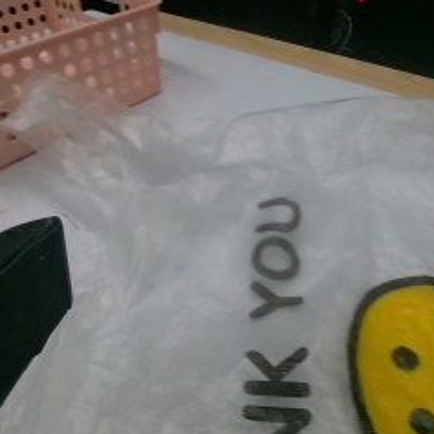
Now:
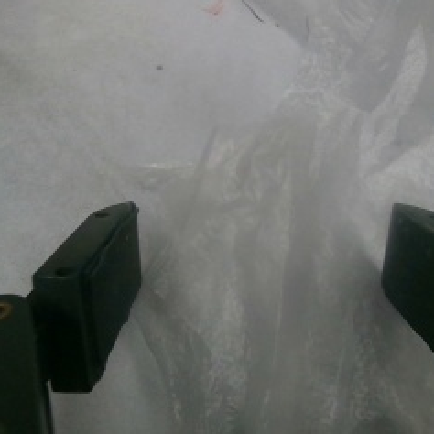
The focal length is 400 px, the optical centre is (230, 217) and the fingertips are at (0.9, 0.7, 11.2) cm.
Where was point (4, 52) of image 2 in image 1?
out of view
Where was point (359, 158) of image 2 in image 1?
[122, 304]
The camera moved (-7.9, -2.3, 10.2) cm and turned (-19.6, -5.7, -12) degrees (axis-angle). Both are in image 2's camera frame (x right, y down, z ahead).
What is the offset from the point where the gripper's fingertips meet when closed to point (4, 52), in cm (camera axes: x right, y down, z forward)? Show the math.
Match in image 1: out of view, so can't triangulate
Estimated depth ≈ 14.5 cm
Right of the camera ≈ -8.3 cm
Down from the camera ≈ -6.1 cm
From the fingertips = (right, down, depth) − fingertips = (-8.3, -6.1, 14.5) − (0.9, 0.7, 11.2) = (-9.2, -6.8, 3.3) cm
If I closed now, would that point be between the fingertips? no
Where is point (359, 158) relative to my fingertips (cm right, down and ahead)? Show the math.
Match in image 1: (122, 304)
Lens distortion: small
With the camera's turn undone = (122, 304) rotated by (19.6, 5.7, 12) degrees = (163, 146)
Parallax in x = 163 − 359 = -196 px
Pixels from centre = 163 − 230 = -67 px
Depth = (focal length × move right − pixels from centre × move ahead) ÷ parallax = (400 × (-7.9) − (-67) × 10.2) ÷ (-196) = (-3160 − (-683.4)) ÷ (-196) = -2476.6 ÷ (-196) = 12.6 cm
Right of the camera = (x − centre x) × depth ÷ focal length = (359 − 230) × 12.6 ÷ 400 = 4.1 cm
Down from the camera = (y − centre y) × depth ÷ focal length = (158 − 217) × 12.6 ÷ 400 = -1.9 cm
From the fingertips = (right, down, depth) − fingertips = (4.1, -1.9, 12.6) − (0.9, 0.7, 11.2) = (3.2, -2.6, 1.4) cm
If I closed now, would that point be between the fingertips? no
